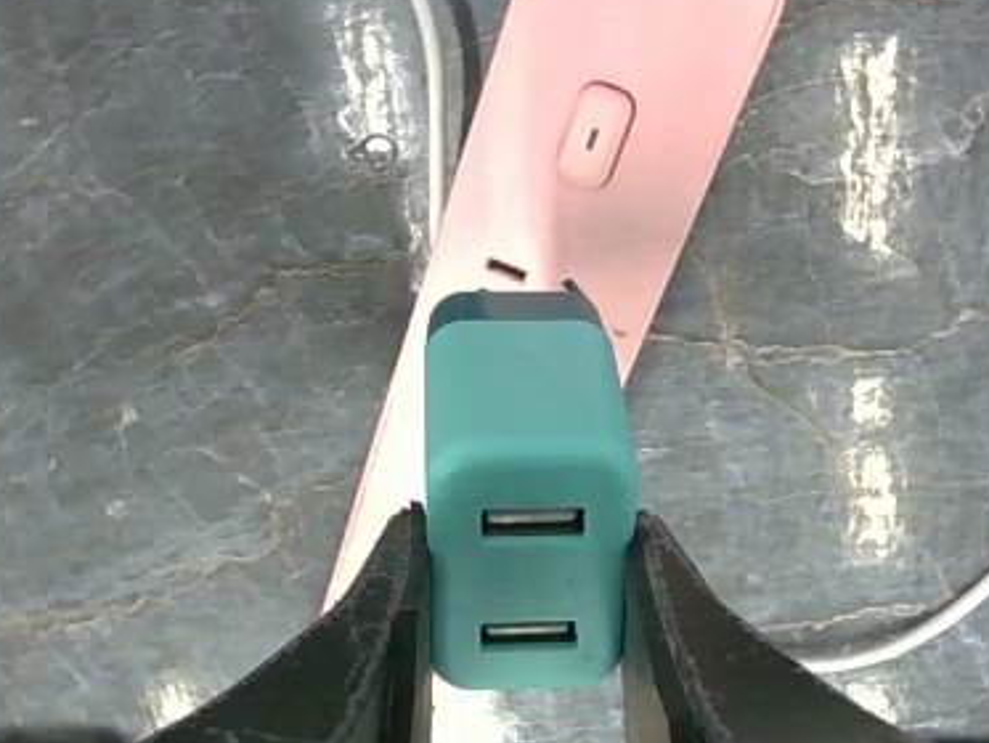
- Is the teal two-port plug too wide to be grasped by fingers that can open only to 4 centimetres? Yes or no?
= no
- Relative to the teal two-port plug located at (531,439), where is the pink power strip located at (642,17) along the camera's left/right, up/down and forward/back axes? Answer in centimetres. Use signs: + is right and up and forward.
= [+1.8, +7.0, +5.5]
